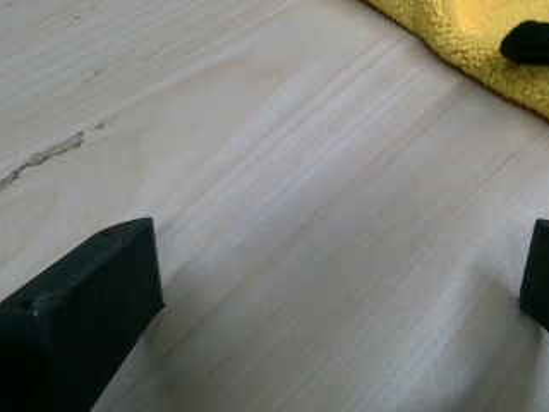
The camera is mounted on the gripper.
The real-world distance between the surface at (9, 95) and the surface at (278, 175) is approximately 0.099 meters.
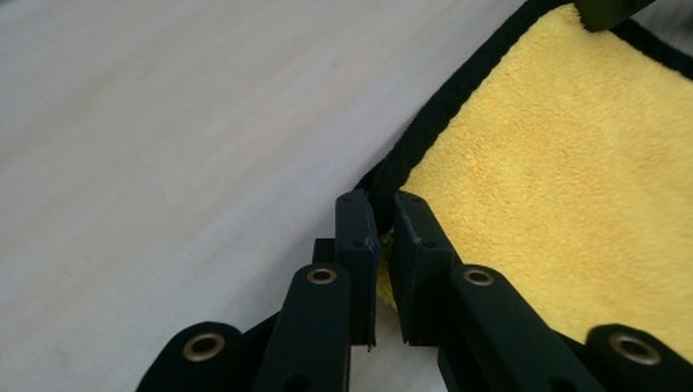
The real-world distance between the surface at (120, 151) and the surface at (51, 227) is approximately 0.040 meters.
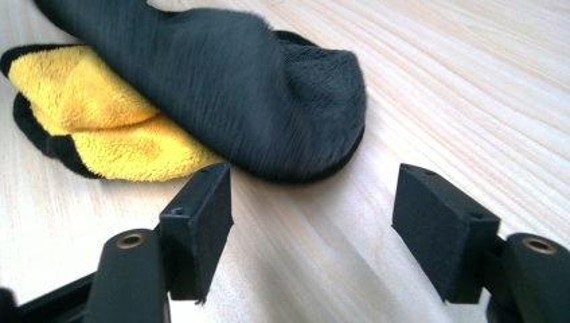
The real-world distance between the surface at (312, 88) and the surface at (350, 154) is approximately 0.039 meters.
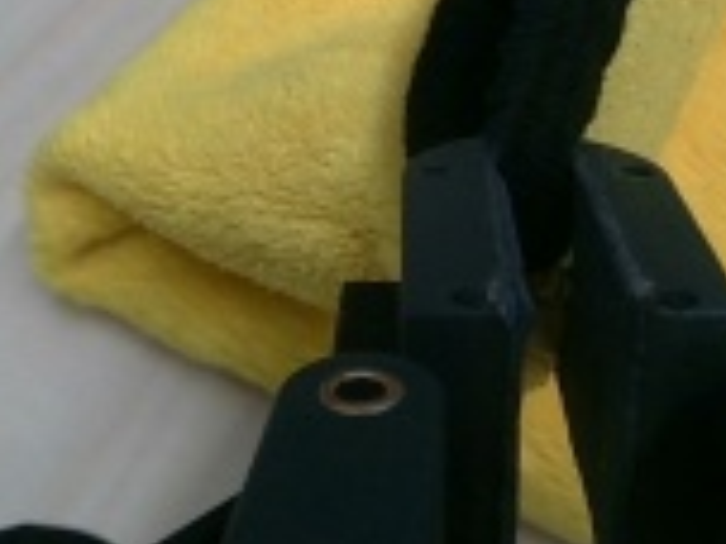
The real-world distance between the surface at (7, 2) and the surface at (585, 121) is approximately 0.148 meters.
